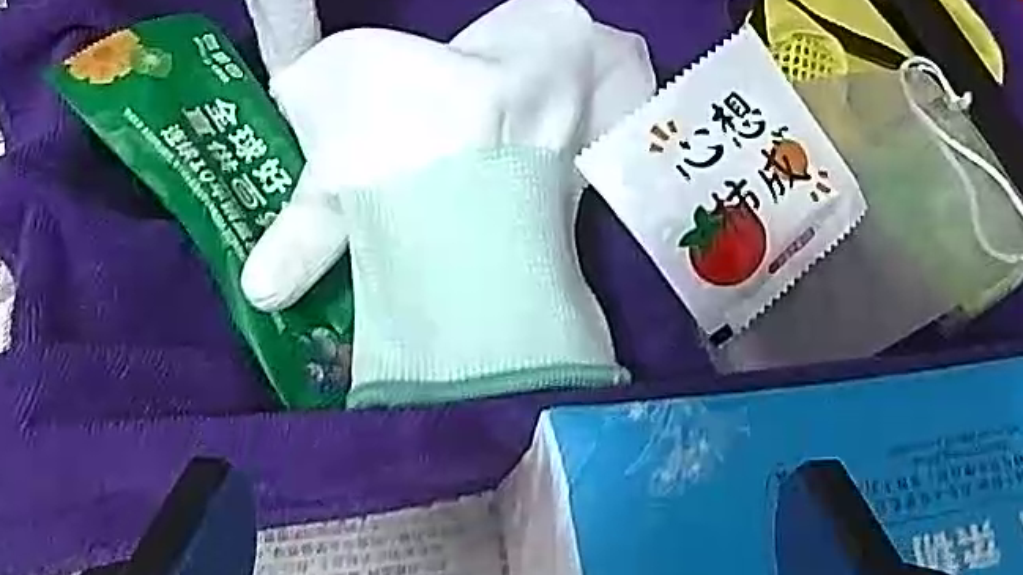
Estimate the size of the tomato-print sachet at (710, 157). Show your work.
True size: about 6.2 cm
Edges: (660, 92), (801, 276)
Apparent size = sqrt((801 - 660)^2 + (276 - 92)^2) = 232 px
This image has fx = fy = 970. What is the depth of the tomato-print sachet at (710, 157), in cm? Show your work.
Depth = focal length * true size / apparent size = 970 * 6.2 / 232 = 25.9 cm
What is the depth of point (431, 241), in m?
0.221
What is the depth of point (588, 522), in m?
0.170
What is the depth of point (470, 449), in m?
0.207
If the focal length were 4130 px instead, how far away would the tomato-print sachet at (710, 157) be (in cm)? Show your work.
Depth = focal length * true size / apparent size = 4130 * 6.2 / 232 = 110.4 cm
